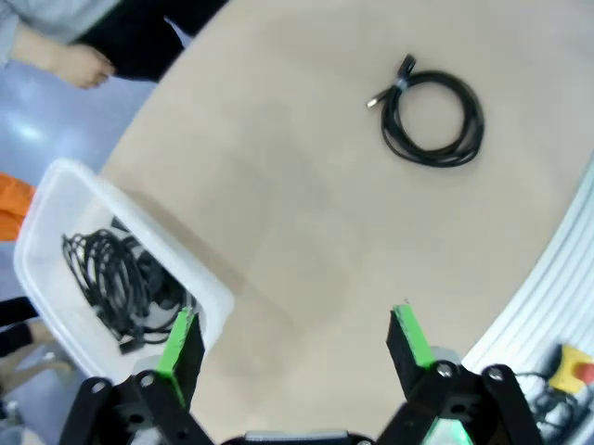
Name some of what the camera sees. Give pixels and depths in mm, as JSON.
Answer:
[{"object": "bin", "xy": [158, 242], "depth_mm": 344}, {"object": "loose coil", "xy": [432, 116], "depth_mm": 396}]

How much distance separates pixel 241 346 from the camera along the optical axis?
0.437 meters

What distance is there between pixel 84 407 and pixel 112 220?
42.2cm

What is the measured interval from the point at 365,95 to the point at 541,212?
0.287 metres

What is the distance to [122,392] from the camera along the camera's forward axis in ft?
0.291

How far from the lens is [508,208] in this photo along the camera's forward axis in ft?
1.234

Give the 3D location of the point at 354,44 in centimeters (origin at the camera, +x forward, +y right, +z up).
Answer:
(41.7, 8.2, 25.9)

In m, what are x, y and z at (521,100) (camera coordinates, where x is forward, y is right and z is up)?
(0.372, 0.316, 0.180)

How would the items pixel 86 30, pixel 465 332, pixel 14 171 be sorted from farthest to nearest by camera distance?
pixel 14 171 > pixel 86 30 > pixel 465 332

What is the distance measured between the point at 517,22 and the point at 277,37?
382 millimetres

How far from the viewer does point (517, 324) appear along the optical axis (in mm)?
499

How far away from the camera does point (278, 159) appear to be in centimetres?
43.2

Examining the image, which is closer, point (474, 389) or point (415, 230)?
point (474, 389)

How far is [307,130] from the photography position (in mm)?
426

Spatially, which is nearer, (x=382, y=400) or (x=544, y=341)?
(x=382, y=400)

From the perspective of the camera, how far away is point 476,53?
0.384m

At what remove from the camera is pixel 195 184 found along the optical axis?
1.488 feet

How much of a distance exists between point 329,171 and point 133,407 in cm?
37.0
